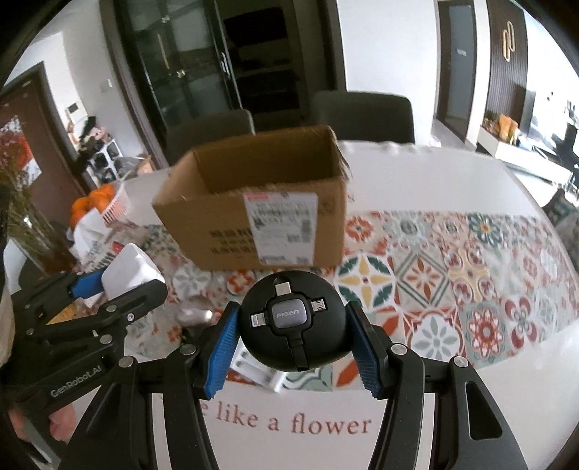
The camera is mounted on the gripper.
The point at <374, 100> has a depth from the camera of 613mm.
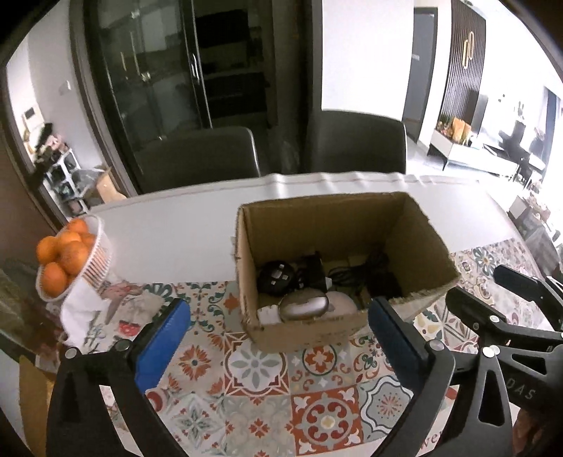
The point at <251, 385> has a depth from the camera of 252mm.
